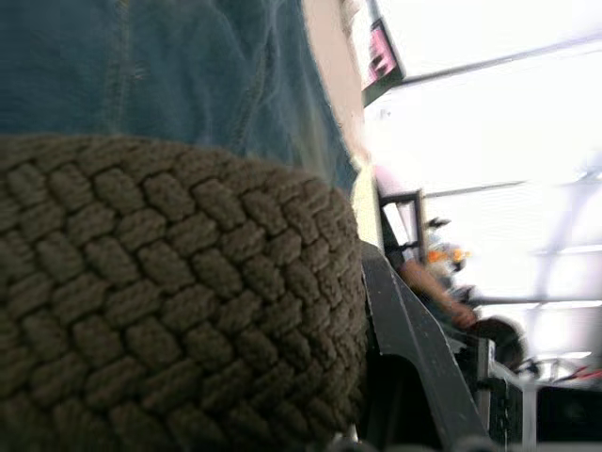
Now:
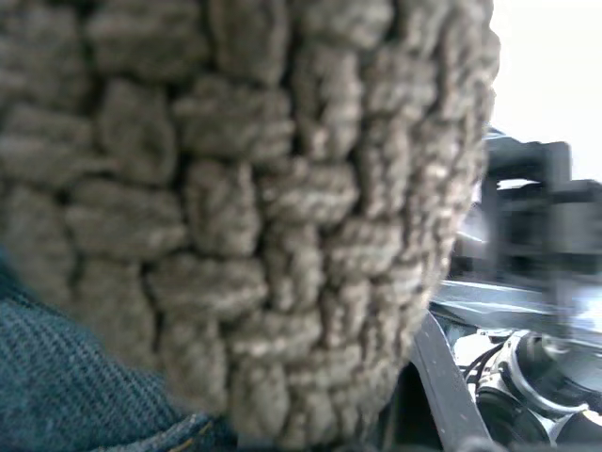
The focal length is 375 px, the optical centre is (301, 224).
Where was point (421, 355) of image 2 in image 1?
on the gripper
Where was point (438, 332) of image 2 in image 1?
on the gripper
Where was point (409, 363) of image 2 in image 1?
on the gripper
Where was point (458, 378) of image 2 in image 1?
on the gripper
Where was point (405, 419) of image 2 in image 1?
on the gripper
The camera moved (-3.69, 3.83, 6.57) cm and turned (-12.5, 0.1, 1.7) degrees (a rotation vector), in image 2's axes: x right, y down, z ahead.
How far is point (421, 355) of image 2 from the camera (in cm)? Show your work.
In image 1: it moves with the camera, so can't triangulate
Depth: about 6.7 cm
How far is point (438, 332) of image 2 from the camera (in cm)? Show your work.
In image 1: it moves with the camera, so can't triangulate
Depth: about 7.3 cm
